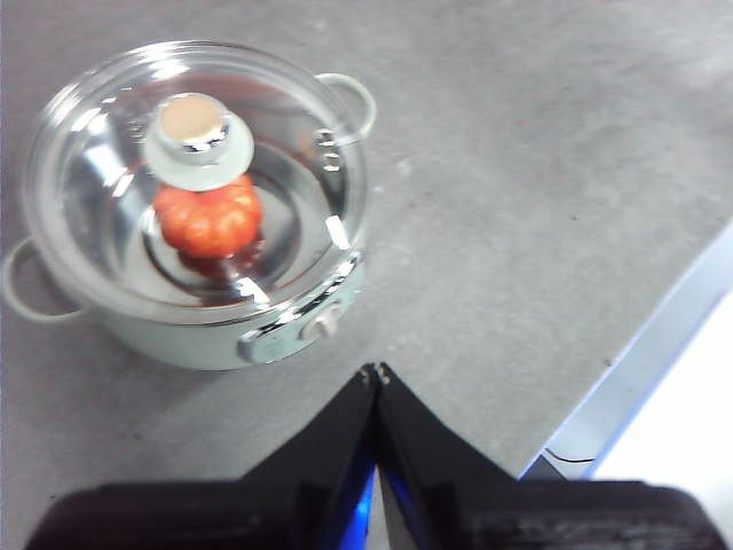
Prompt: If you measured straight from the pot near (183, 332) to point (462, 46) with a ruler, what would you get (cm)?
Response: 50.4 cm

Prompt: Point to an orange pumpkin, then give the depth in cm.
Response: (207, 217), 38.3 cm

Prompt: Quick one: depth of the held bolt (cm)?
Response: held bolt not found

